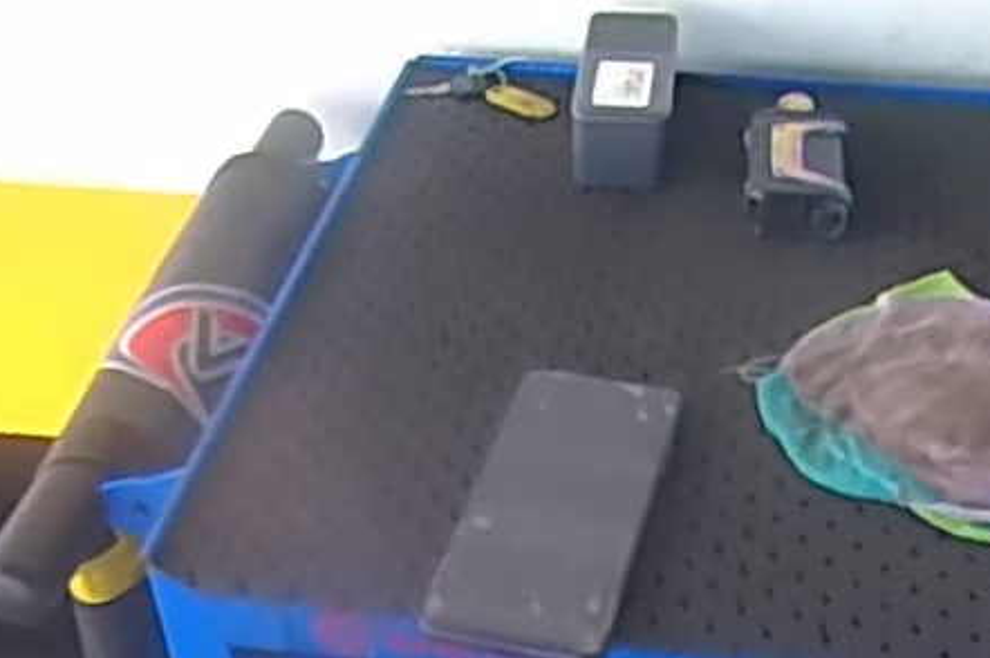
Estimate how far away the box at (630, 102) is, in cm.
85.9
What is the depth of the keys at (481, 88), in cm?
92.4
